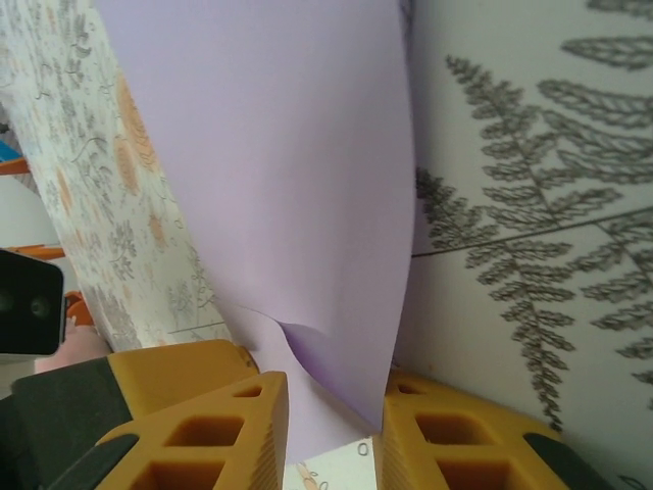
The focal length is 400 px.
Input: Identify whether the paper at column 272, row 102 is left or right of the gripper in the image.
Output: Left
Input: Approach-axis distance from fingertips to the paper at column 272, row 102, please. (in inches)
Output: 0.9 inches
Input: Based on the hand-eye camera, up or down to aim at the paper at column 272, row 102?
Output: Up
